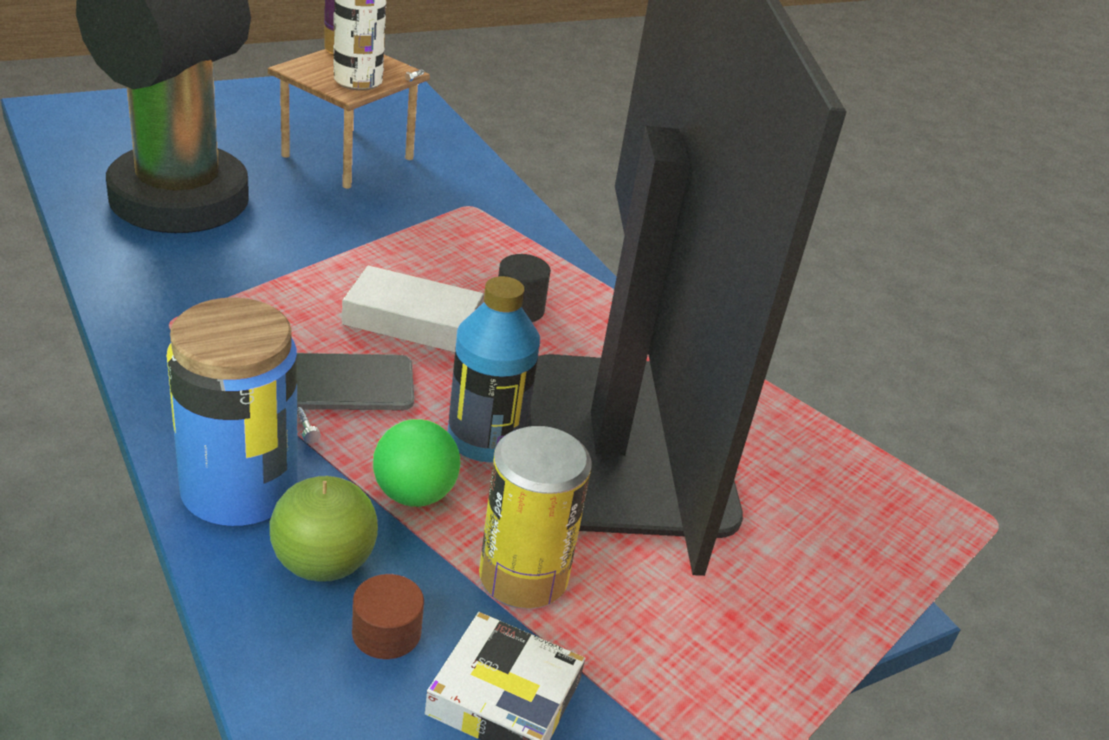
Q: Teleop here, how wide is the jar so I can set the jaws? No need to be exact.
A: ~0.08 m
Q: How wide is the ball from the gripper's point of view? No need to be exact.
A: ~0.06 m
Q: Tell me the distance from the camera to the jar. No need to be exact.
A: ~0.77 m
